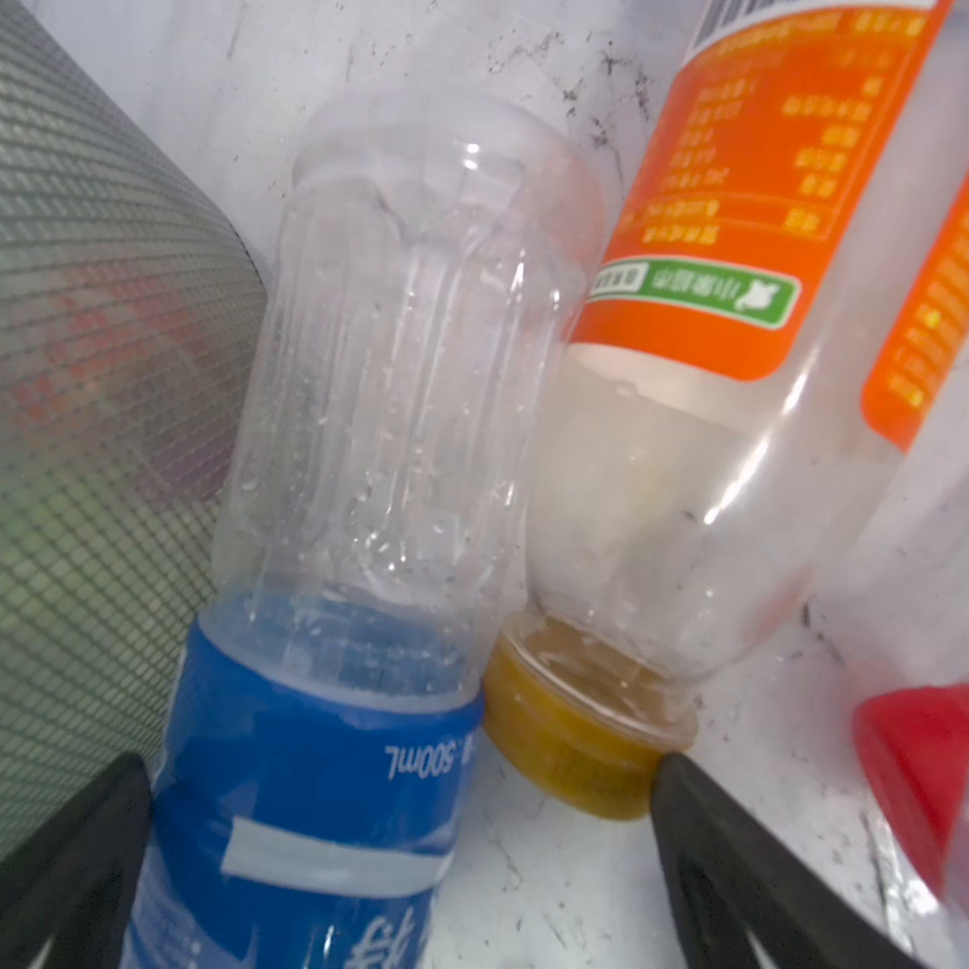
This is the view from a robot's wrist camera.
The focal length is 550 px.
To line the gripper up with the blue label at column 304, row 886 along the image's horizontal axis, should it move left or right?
left
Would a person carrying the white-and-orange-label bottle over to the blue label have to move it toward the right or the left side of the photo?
left
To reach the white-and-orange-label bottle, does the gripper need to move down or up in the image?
up
